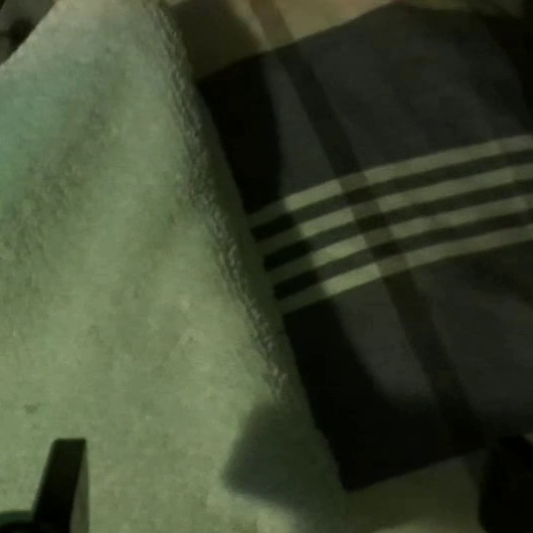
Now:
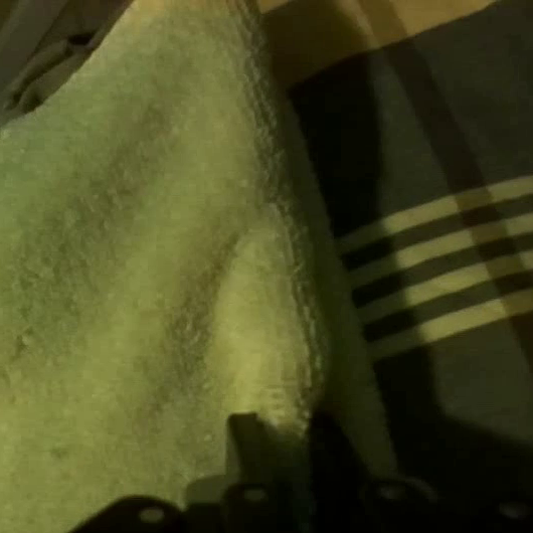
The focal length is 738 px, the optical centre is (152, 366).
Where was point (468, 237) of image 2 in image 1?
[350, 213]
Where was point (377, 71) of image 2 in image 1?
[271, 71]
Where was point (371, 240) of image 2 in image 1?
[275, 216]
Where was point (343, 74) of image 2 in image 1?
[244, 75]
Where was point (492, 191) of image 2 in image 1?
[366, 175]
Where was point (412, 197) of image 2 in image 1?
[306, 180]
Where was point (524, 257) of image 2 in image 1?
[392, 229]
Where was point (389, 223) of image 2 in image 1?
[289, 202]
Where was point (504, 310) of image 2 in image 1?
[379, 271]
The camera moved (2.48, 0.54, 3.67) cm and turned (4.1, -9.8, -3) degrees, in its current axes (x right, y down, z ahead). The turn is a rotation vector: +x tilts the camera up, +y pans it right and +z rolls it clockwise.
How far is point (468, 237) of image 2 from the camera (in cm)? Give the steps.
Match in image 1: (350, 213)
Lens distortion: small
Corrected for the turn = (350, 213) rotated by (-4.1, 9.8, 3) degrees = (497, 274)
Disparity in y = 274 - 237 = 37 px
Pixels from centre = 274 - 366 = -92 px
Depth = (focal length × move down - pixels from centre × move ahead) / disparity = (738 × 0.54 - (-92) × 3.67) / 37 = (398.52 - (-337.64)) / 37 = 736.16 / 37 = 19.9 cm
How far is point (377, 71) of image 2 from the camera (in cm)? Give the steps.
Match in image 1: (271, 71)
Lens distortion: small
Corrected for the turn = (271, 71) rotated by (-4.1, 9.8, 3) degrees = (415, 129)
Disparity in y = 129 - 71 = 58 px
Pixels from centre = 129 - 366 = -237 px
Depth = (focal length × move down - pixels from centre × move ahead) / disparity = (738 × 0.54 - (-237) × 3.67) / 58 = (398.52 - (-869.79)) / 58 = 1268.31 / 58 = 21.9 cm
